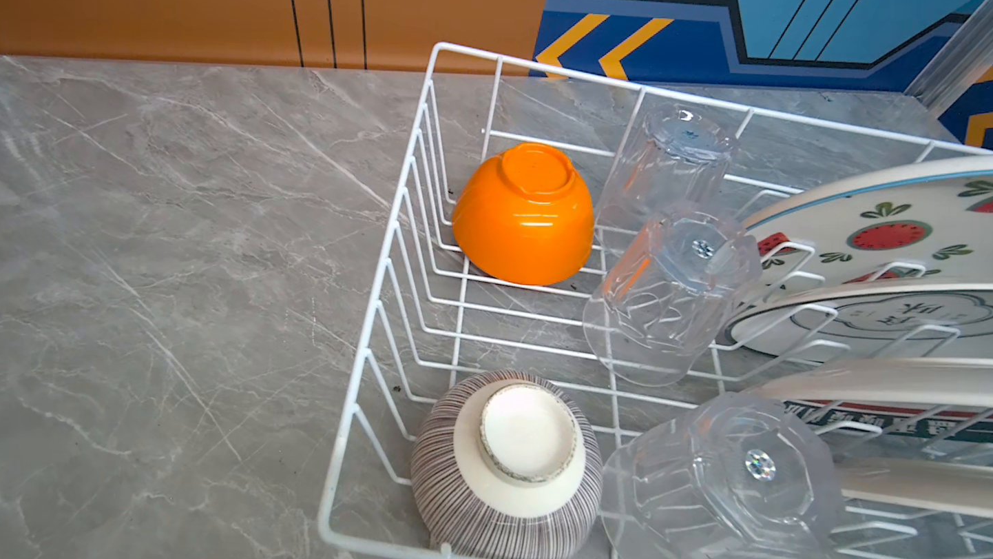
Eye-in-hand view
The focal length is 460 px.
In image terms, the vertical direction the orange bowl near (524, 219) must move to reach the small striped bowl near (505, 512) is down.
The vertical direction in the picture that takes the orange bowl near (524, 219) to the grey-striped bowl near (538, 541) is down.
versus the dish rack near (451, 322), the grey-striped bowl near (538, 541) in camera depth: closer
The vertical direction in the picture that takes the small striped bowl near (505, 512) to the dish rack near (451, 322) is up.
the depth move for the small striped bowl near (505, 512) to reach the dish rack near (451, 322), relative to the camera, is farther
